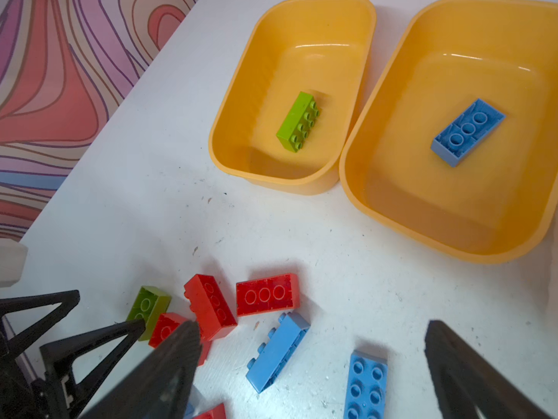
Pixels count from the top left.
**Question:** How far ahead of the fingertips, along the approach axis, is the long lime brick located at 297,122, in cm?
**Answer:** 24.7 cm

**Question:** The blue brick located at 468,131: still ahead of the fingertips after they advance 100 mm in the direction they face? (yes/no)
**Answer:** yes

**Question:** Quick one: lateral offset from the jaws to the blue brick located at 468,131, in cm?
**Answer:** 16.7 cm right

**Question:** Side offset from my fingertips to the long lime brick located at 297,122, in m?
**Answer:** 0.011 m left

